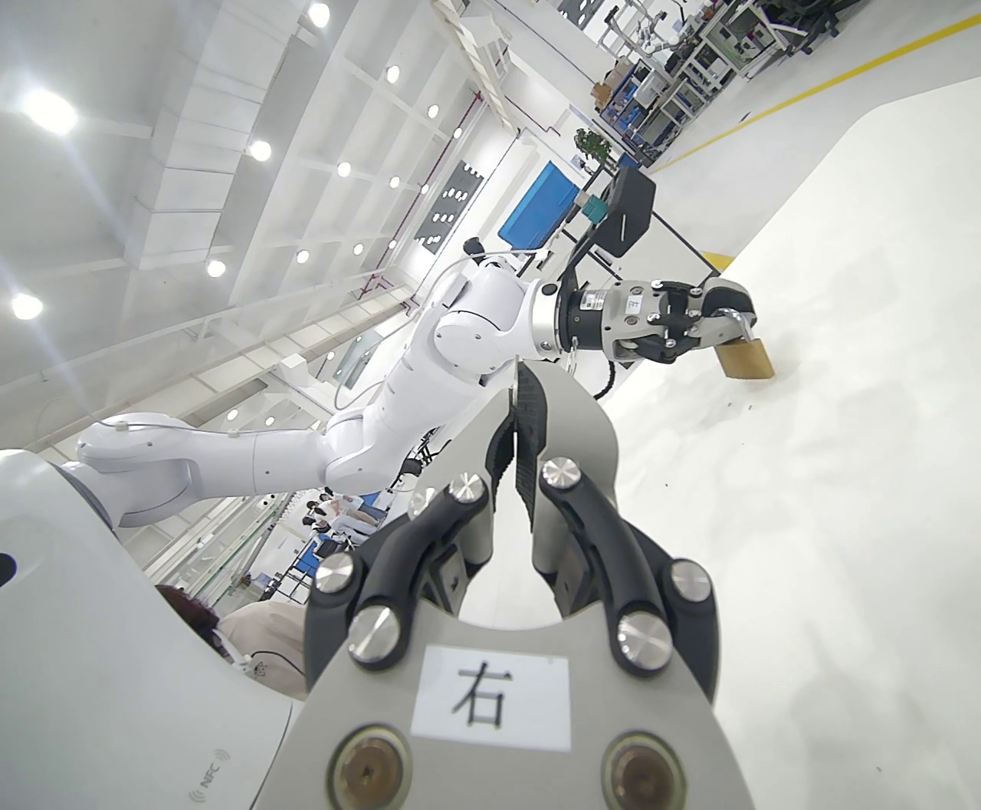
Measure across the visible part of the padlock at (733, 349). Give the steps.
Actual size ≈ 3.3 cm
Endpoints: (717, 357), (756, 338)
Size in the image = √((756 − 717)² + (357 − 338)²) = 43 px
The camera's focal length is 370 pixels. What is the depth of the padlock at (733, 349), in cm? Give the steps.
Distance = focal length × actual size ÷ size in the image = 370 × 3.3 ÷ 43 = 28.4 cm
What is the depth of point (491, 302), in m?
0.36
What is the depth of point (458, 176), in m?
5.64
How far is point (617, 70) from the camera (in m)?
4.68
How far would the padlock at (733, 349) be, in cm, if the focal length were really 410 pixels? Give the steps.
Distance = focal length × actual size ÷ size in the image = 410 × 3.3 ÷ 43 = 31.5 cm
